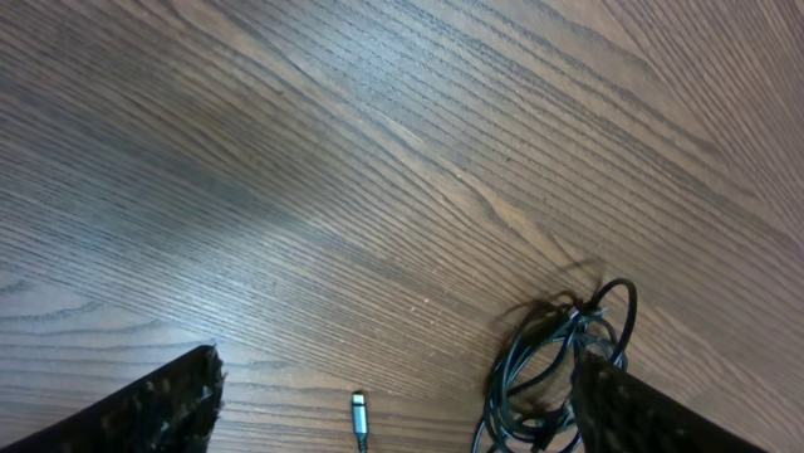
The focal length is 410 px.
the small plug near (358, 400) along-axis offset from the jaw tips: 5.4 inches.
the small plug near (358, 400) left/right from fingers: 1.2 inches left.
Camera frame vertical offset sign from the tool axis for the small plug near (358, 400): Down.
